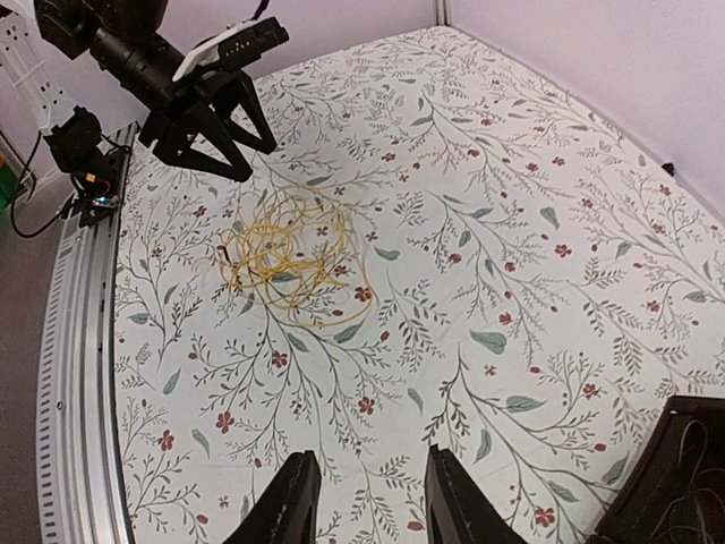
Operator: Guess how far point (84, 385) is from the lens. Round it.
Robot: 33 centimeters
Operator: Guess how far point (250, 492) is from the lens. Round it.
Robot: 26 centimeters
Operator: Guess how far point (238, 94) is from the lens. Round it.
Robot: 32 centimeters
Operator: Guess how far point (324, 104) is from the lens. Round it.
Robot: 57 centimeters
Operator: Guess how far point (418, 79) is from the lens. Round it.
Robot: 58 centimeters
